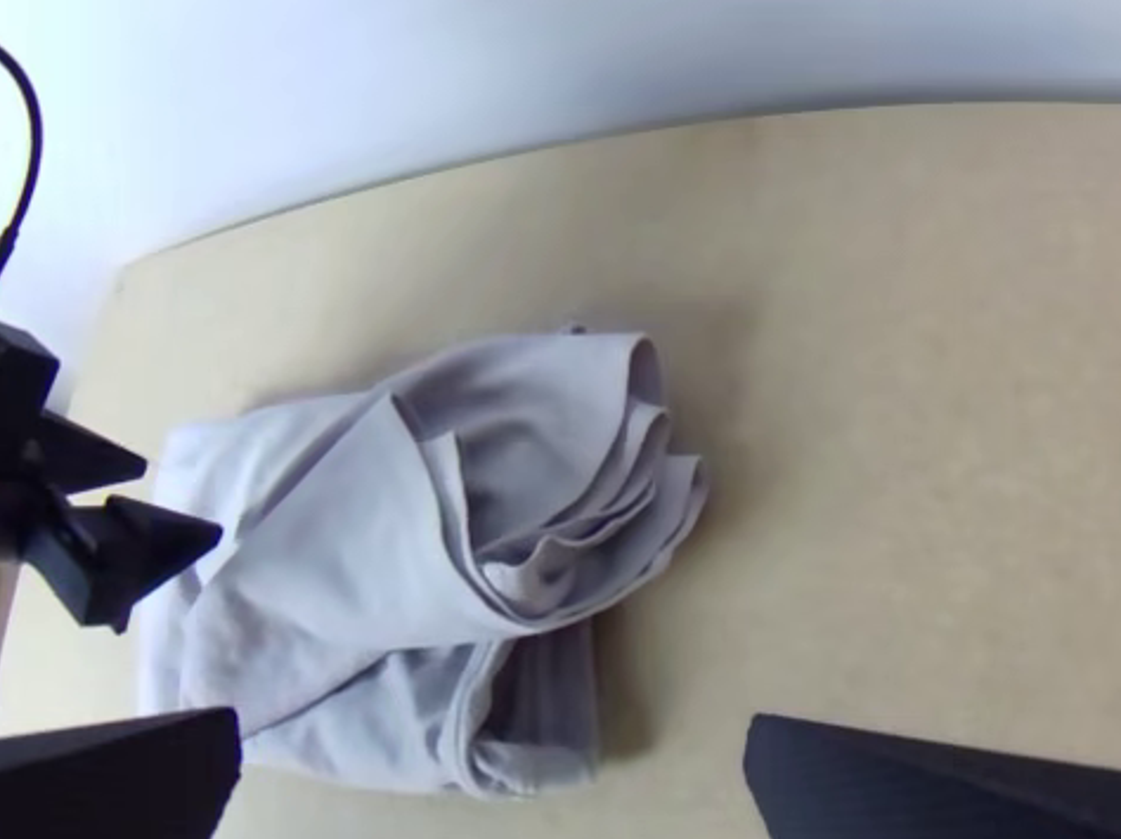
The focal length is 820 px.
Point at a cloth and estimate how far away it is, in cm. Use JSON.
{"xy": [455, 504], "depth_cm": 28.2}
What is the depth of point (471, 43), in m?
0.365
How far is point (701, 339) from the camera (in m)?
0.318
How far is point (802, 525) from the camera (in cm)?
27.4
